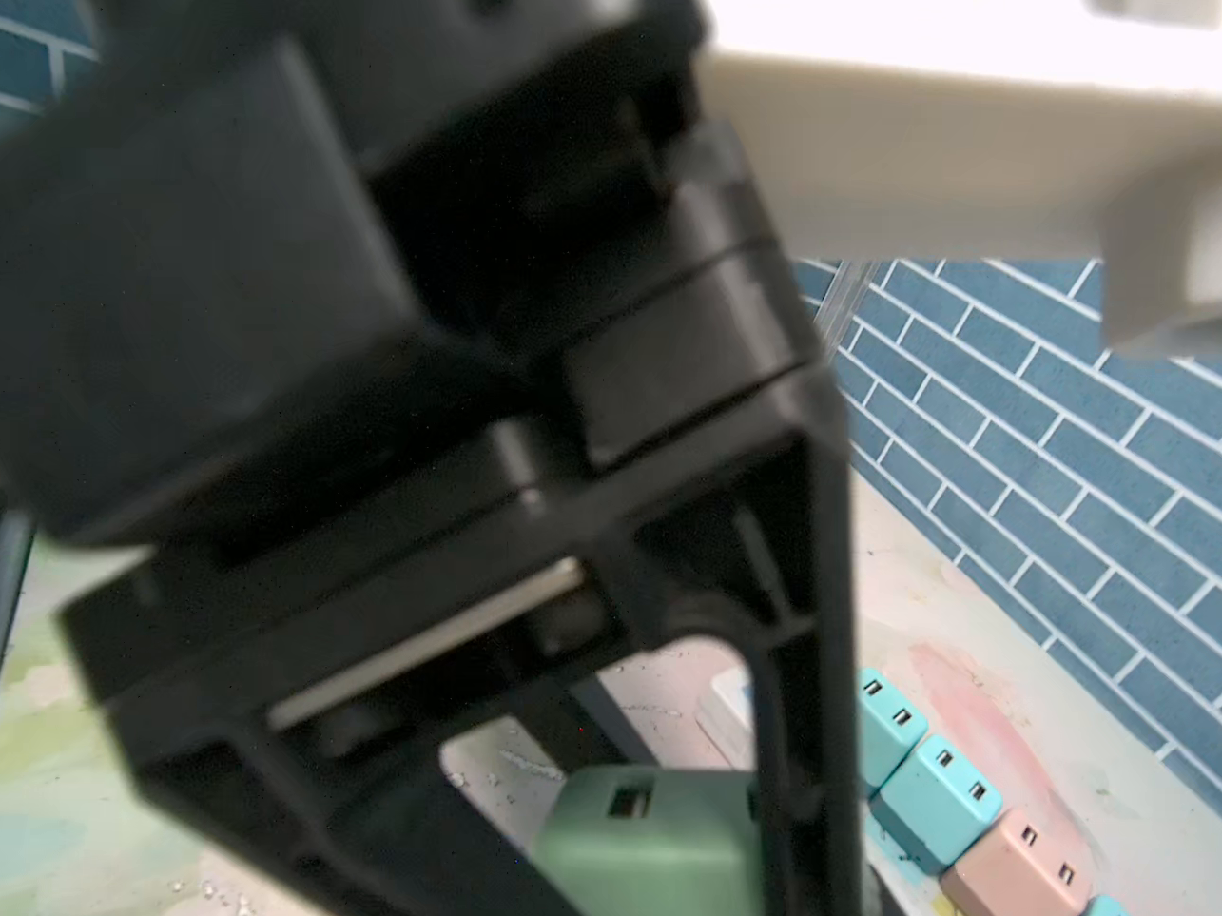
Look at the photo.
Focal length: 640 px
### Quick check: width of the teal cube-shaped plug at (x=938, y=805)?
50 mm

### What is the depth value of the teal cube-shaped plug at (x=938, y=805)?
295 mm

